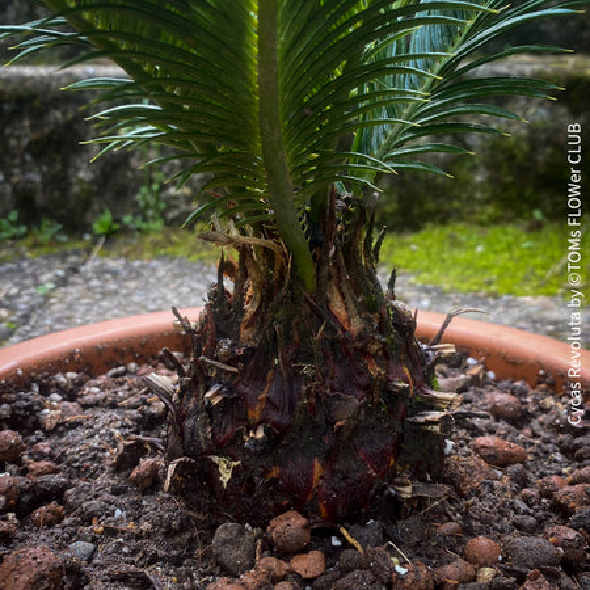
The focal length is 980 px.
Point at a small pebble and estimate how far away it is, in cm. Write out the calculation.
Pixel: (531, 552)
Edges: (505, 548), (559, 556)
Size in the image = √((559 − 505)² + (556 − 548)²) = 55 px
Actual size ≈ 1.9 cm
Distance from the camera = focal length × actual size ÷ size in the image = 980 × 1.9 ÷ 55 = 33.9 cm
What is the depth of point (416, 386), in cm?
35.1
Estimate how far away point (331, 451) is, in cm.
33.0
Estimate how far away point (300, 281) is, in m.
0.334
